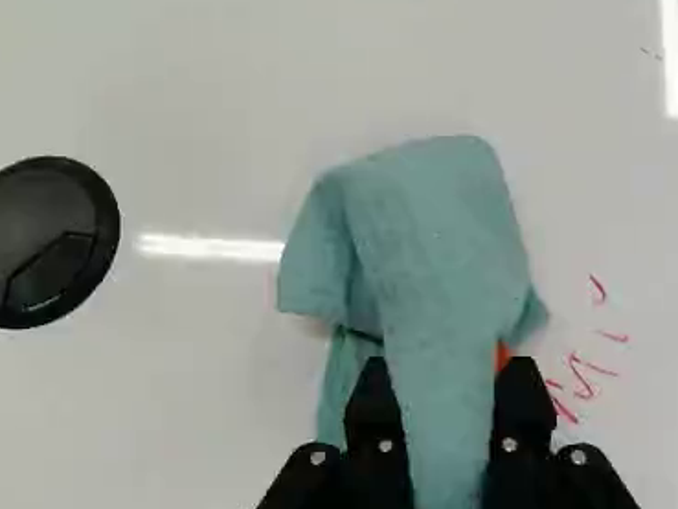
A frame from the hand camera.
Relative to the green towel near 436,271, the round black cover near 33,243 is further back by 73 mm.
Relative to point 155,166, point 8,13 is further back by 39 mm.
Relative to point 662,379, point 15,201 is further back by 79 mm.
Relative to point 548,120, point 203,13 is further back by 50 mm.
